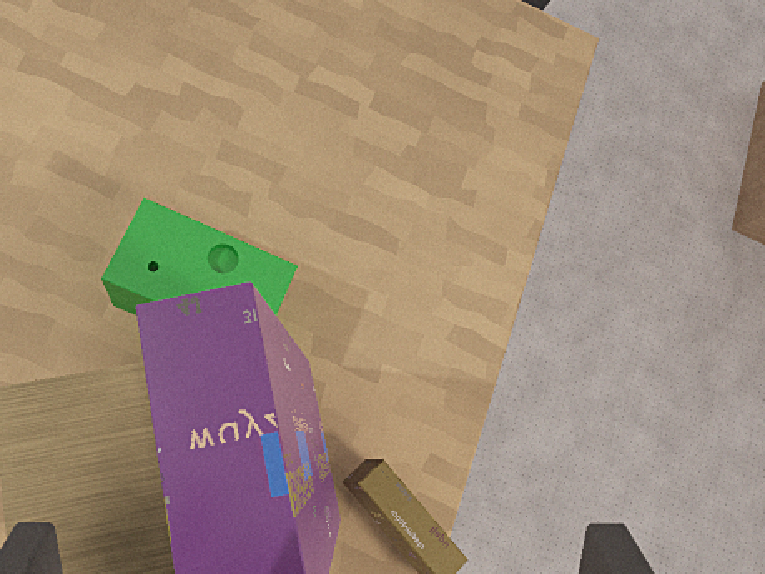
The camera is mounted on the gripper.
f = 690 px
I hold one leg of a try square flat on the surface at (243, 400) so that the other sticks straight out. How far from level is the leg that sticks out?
Around 76 deg

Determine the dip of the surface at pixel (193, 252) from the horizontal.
Around 0 deg

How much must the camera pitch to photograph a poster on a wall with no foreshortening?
Around 68 deg

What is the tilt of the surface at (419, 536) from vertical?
Around 89 deg

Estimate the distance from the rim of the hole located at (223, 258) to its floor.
Around 0.3 inches

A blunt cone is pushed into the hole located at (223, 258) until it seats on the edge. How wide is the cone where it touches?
Around 0.6 inches

